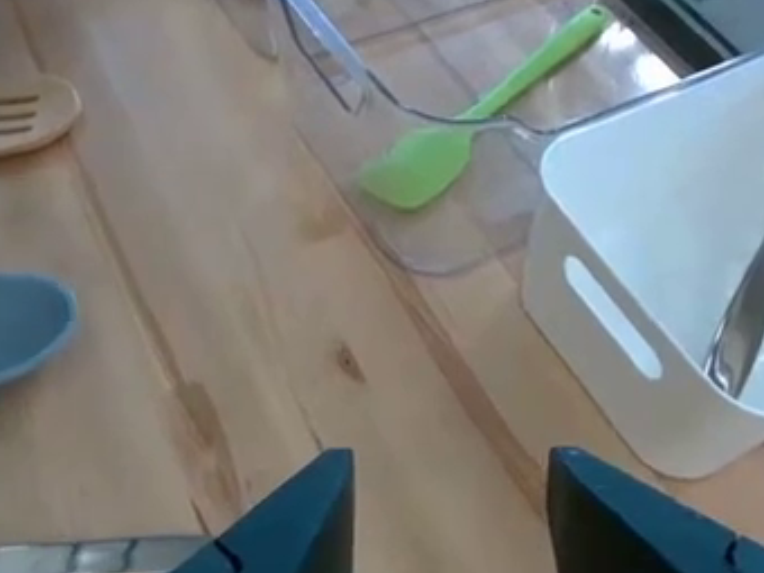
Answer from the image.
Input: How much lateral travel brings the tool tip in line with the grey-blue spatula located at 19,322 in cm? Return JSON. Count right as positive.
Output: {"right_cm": -17.0}
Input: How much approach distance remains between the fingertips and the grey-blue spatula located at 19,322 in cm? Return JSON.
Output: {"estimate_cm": 19.7}
